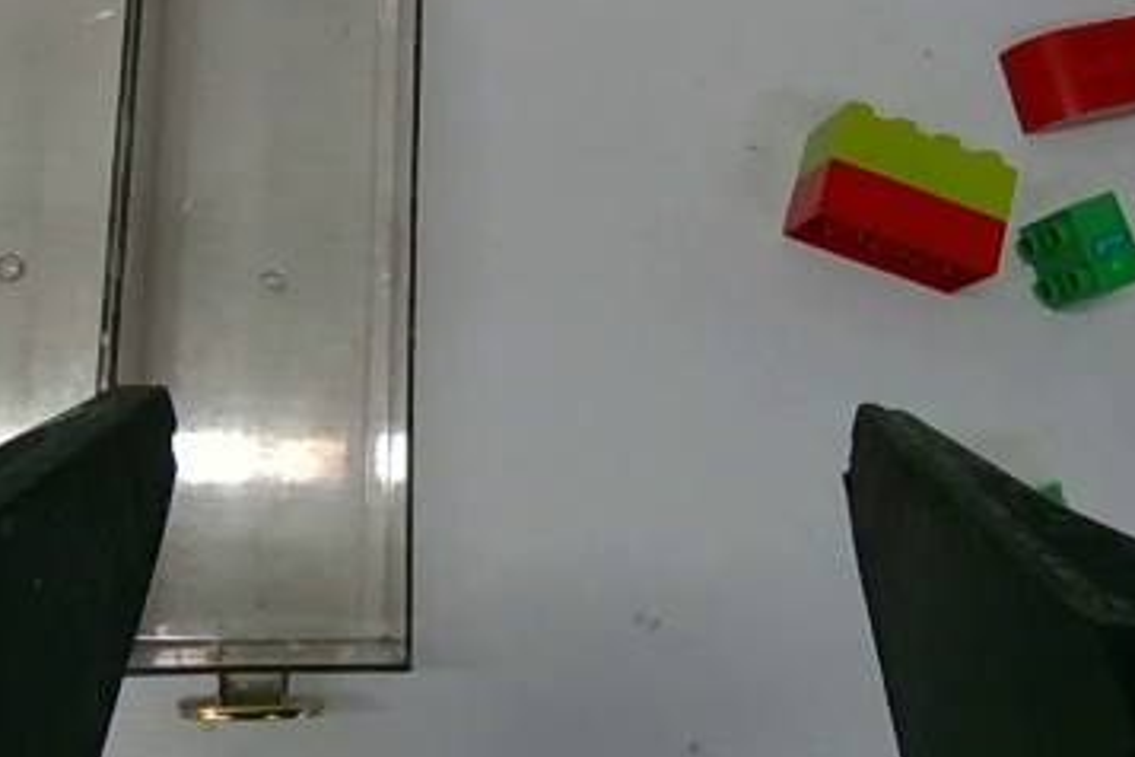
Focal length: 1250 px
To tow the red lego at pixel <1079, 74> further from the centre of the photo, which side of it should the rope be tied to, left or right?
right
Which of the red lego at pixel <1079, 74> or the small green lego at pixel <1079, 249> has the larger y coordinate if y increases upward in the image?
the red lego
